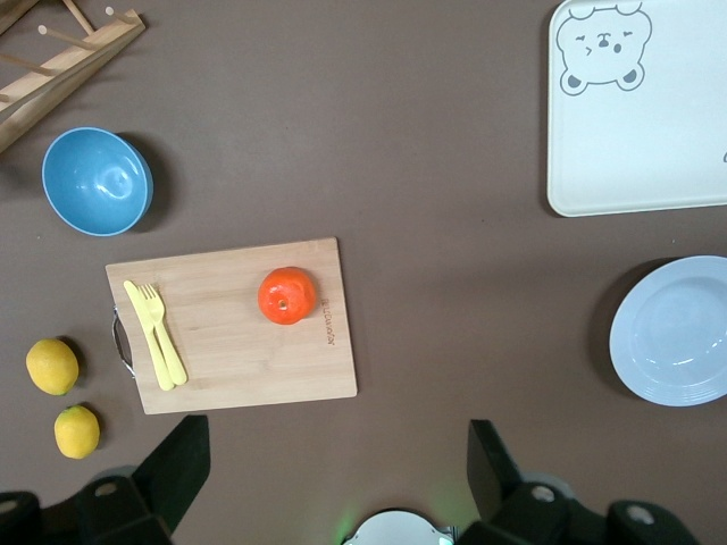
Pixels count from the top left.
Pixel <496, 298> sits 24.7 inches from the camera.
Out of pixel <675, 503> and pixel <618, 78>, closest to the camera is pixel <618, 78>.
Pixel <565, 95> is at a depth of 22.0 inches.
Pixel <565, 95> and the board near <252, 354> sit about 21.7 inches from each other.
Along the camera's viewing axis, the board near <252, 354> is 25.4 inches out.
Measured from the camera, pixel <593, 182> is 22.9 inches away.
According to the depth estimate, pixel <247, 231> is 24.1 inches from the camera.
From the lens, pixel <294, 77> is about 22.2 inches away.
